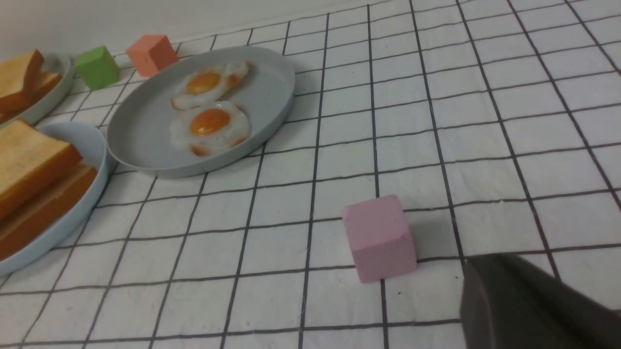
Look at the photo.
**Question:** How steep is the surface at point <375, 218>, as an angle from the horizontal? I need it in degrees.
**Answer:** roughly 2°

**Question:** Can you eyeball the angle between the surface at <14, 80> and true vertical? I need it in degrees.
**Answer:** roughly 89°

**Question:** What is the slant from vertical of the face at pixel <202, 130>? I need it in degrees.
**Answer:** roughly 83°

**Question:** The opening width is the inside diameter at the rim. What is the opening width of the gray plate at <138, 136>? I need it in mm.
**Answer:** roughly 178 millimetres

